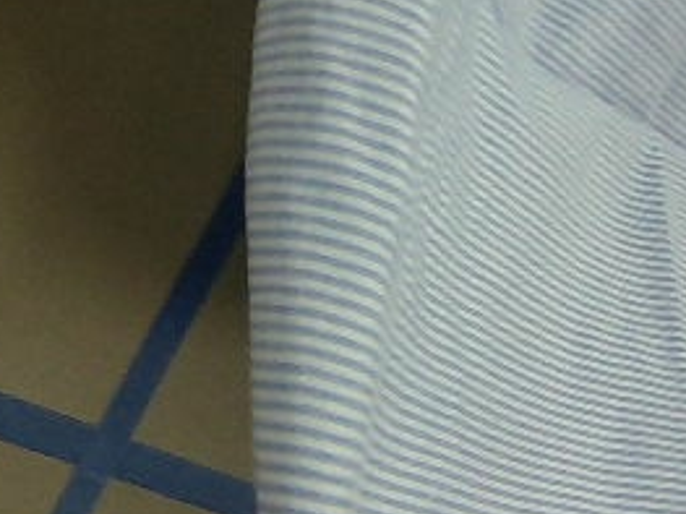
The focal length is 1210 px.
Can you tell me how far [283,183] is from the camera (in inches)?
6.89

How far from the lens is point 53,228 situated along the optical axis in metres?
0.249

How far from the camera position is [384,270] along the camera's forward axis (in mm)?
178

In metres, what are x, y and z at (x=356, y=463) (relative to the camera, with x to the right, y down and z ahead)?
(0.002, 0.028, 0.171)

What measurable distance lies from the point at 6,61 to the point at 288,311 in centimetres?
9.8

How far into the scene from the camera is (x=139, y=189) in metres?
0.258

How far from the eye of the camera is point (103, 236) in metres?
0.256

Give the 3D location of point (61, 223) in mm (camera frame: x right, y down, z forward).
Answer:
(-59, -7, 250)

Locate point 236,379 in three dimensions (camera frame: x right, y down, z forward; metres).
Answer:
(-0.025, 0.028, 0.284)

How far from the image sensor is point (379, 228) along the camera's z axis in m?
0.178

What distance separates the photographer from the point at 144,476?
0.913 ft

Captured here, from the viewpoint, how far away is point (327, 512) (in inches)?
6.55

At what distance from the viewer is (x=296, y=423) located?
0.168 metres
